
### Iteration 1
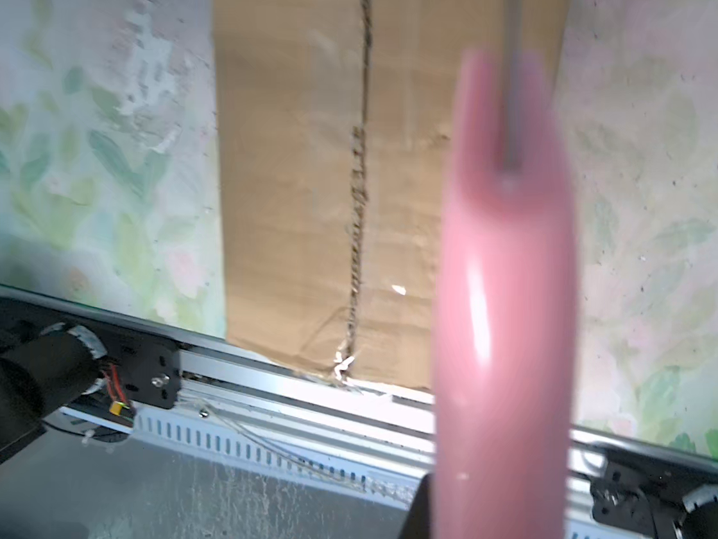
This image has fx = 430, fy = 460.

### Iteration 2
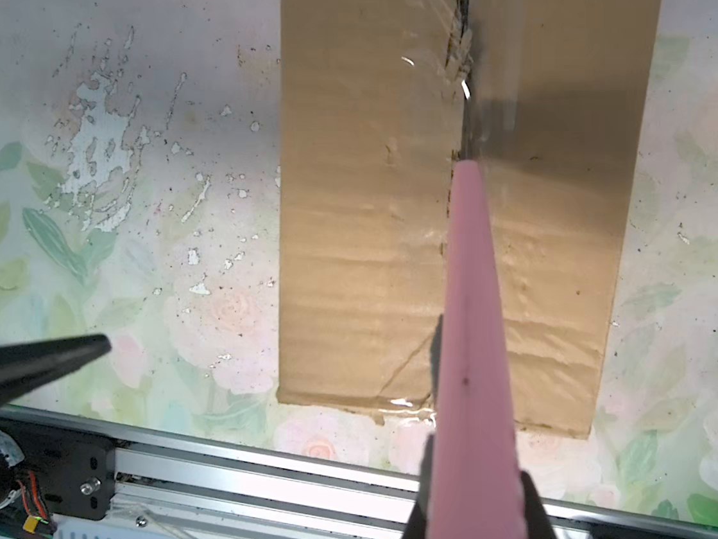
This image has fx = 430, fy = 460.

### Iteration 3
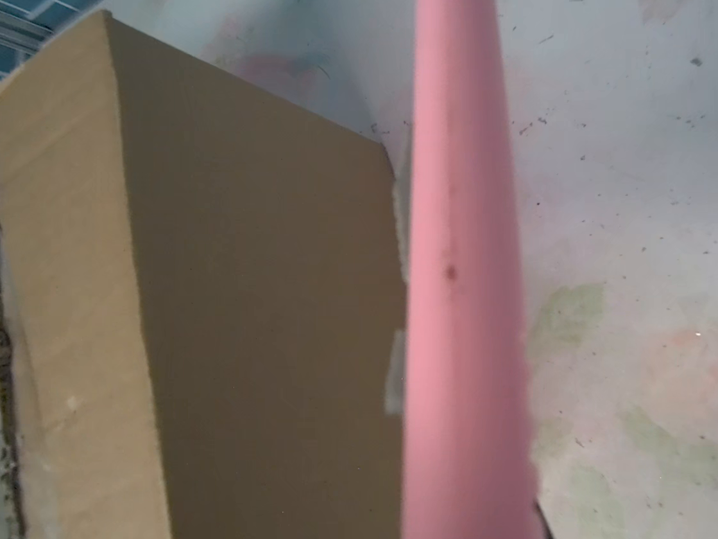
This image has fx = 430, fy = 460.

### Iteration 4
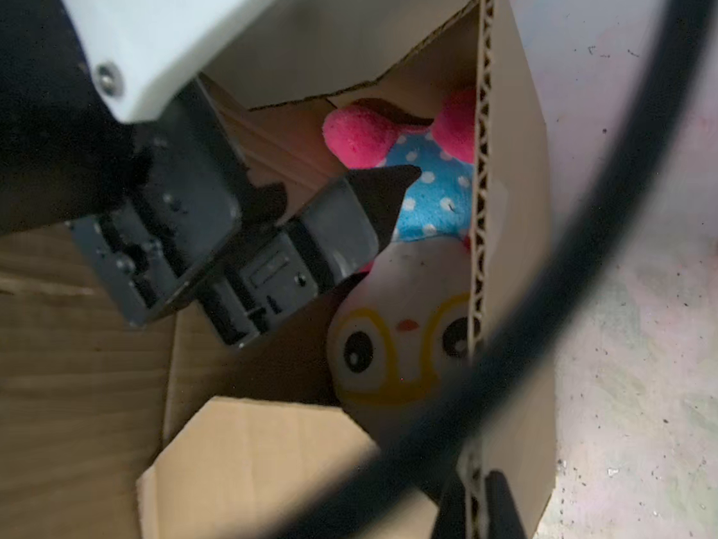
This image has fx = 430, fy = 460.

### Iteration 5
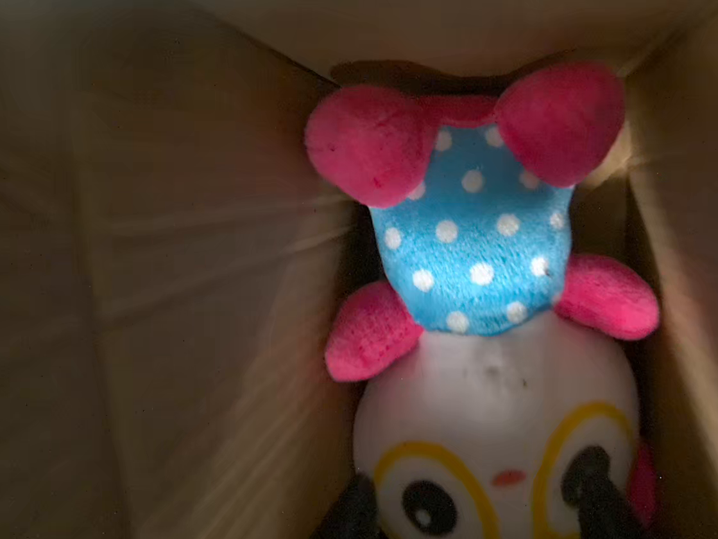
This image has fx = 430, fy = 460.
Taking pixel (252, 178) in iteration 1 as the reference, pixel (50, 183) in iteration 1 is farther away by 11 in.
